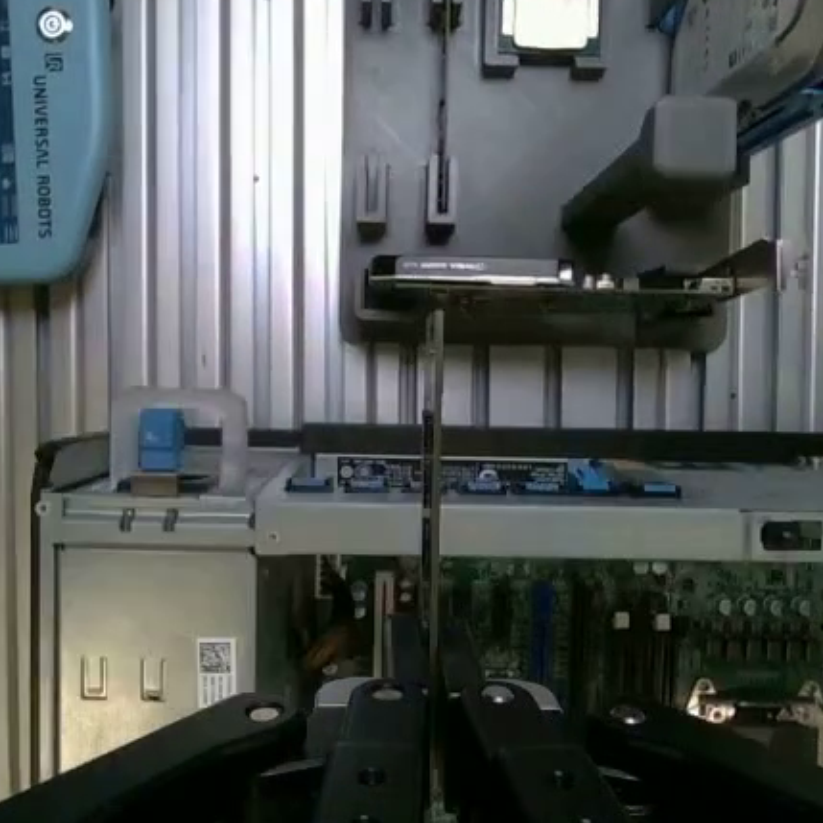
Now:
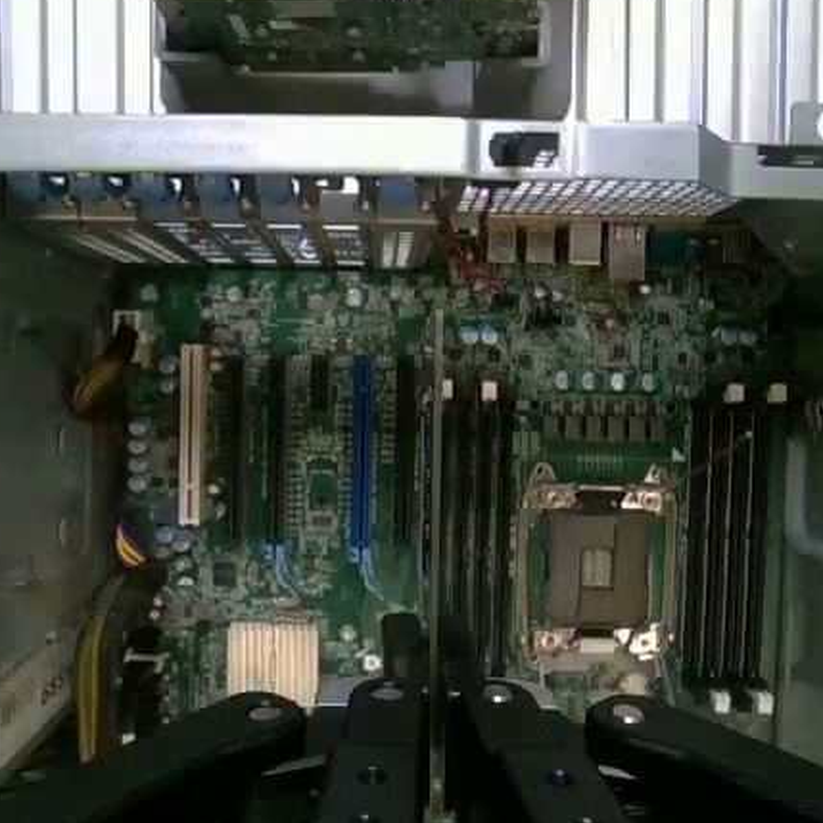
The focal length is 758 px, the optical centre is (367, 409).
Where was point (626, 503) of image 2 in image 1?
[781, 716]
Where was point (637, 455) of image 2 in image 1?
[793, 673]
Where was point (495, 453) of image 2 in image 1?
[660, 677]
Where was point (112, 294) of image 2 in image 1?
hidden
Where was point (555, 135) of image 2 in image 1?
[819, 523]
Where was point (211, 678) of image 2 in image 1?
out of view
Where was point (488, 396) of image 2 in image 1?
[658, 626]
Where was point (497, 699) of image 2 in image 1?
on the gripper
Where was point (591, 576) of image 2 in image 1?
hidden
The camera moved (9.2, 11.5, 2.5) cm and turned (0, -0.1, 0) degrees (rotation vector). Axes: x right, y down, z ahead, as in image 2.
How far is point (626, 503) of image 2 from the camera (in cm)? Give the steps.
Same point in image 1: (781, 716)
Lens distortion: small
With the camera's turn undone = (781, 716) rotated by (0, 0.1, 0) degrees = (783, 716)
Disparity in y = 716 − 503 = 213 px
Pixels from centre = 716 − 409 = 307 px
Depth = (focal length × move down − pixels from centre × move ahead) / disparity = (758 × 11.5 − 307 × 2.5) / 213 = (8717 − 767.5) / 213 = 7949.5 / 213 = 37.3 cm
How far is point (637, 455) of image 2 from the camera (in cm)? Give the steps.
Same point in image 1: (793, 673)
Lens distortion: small
With the camera's turn undone = (793, 673) rotated by (0, 0.1, 0) degrees = (795, 673)
Disparity in y = 673 − 455 = 218 px
Pixels from centre = 673 − 409 = 264 px
Depth = (focal length × move down − pixels from centre × move ahead) / disparity = (758 × 11.5 − 264 × 2.5) / 218 = (8717 − 660) / 218 = 8057 / 218 = 37.0 cm
